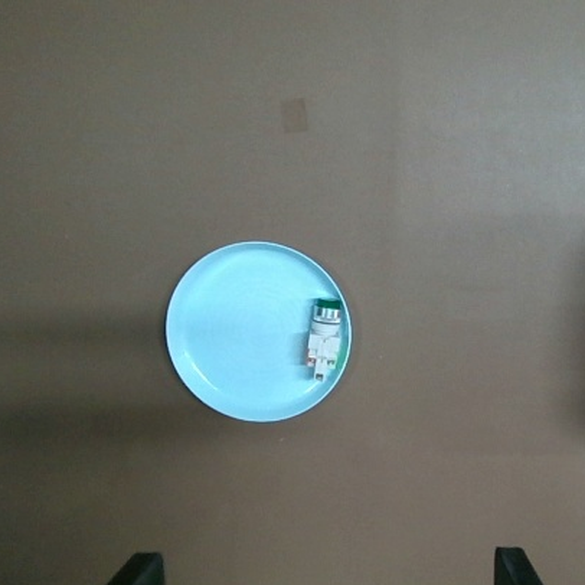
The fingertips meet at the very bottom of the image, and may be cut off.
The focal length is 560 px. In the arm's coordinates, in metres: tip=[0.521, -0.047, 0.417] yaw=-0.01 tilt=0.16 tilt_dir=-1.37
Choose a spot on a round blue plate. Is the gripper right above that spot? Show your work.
Round blue plate: pixel (239, 310)
Going straight down, the gripper lands at: (343, 317)
Error right in the image ≈ -0.105 m
Error up in the image ≈ 0.007 m
Image right, in the arm's axes = (cos(yaw), sin(yaw)) = (cos(-0.01), sin(-0.01)) = (1.000, -0.010)
Image up, in the arm's axes = (-sin(yaw), cos(yaw)) = (0.010, 1.000)
Move = error right × image right + error up × image up = -0.105 × (1.000, -0.010) + 0.007 × (0.010, 1.000) = (-0.105, 0.008) m
Goal = tip + move = (0.521, -0.047) + (-0.105, 0.008) = (0.416, -0.039) m
Distance to move = √((-0.105)² + 0.008²) = 0.105 m
Lined up (within 0.02 m)? 0.105 ≥ 0.02, so no
